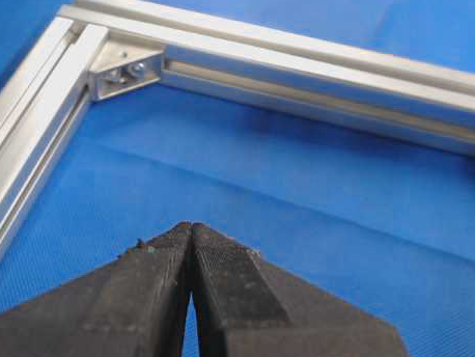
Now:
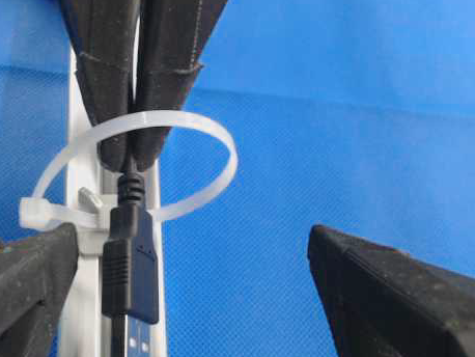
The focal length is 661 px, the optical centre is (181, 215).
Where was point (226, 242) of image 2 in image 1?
out of view
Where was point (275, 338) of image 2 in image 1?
out of view
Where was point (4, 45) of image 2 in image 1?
out of view
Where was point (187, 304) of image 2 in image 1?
out of view
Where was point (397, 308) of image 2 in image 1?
on the gripper
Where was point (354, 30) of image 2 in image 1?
out of view
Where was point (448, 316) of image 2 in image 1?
on the gripper
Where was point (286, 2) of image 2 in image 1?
out of view
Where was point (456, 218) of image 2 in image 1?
out of view
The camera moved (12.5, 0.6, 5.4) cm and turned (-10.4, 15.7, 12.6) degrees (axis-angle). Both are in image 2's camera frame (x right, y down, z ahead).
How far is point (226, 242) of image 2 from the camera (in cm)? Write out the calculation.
Match in image 1: out of view, so can't triangulate
Depth ≈ 23.4 cm
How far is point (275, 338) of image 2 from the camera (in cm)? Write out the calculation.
Match in image 1: out of view, so can't triangulate
Depth ≈ 21.8 cm
